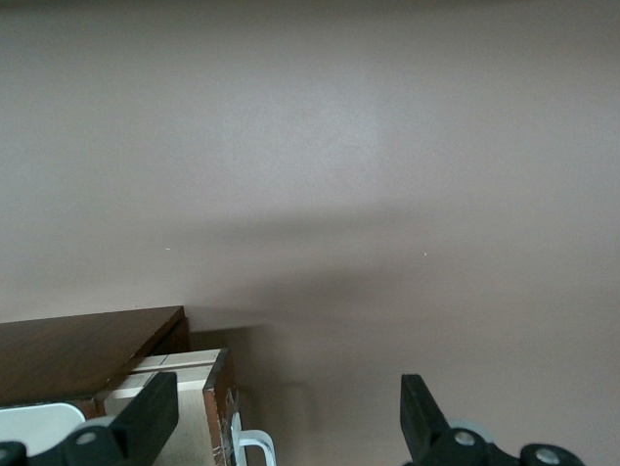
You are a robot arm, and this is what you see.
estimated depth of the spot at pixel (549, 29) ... 44 centimetres
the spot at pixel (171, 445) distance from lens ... 33 centimetres
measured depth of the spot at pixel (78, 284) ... 50 centimetres
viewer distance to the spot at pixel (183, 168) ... 47 centimetres
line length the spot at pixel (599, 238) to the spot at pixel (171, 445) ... 55 centimetres
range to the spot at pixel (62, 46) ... 44 centimetres
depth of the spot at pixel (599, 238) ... 48 centimetres
